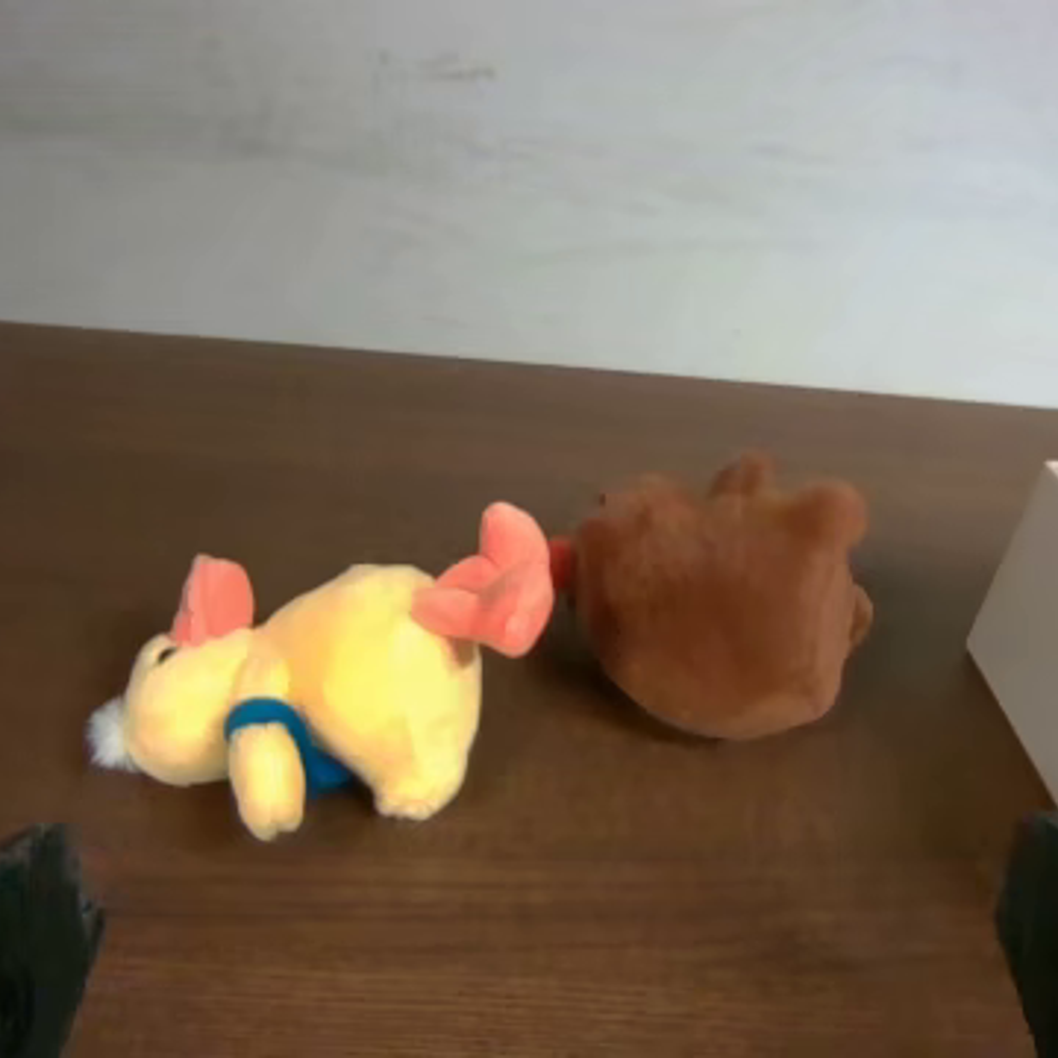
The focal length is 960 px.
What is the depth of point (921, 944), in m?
0.29
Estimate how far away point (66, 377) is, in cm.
55.2
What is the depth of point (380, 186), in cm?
57.7
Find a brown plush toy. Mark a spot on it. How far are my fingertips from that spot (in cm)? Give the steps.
Where the fingertips would meet: at (548, 870), depth ~ 9.5 cm
Brown plush toy: at (706, 577), depth ~ 32.8 cm
Ahead = object depth - fingertip depth = 32.8 - 9.5 = 23.3 cm
Right of the fingertips ~ 5.2 cm
Down from the fingertips ~ -1.8 cm
Straight-line distance = sqrt(ahead**2 + right**2 + down**2) = sqrt(23.3**2 + 5.2**2 + (-1.8)**2) = 23.9 cm
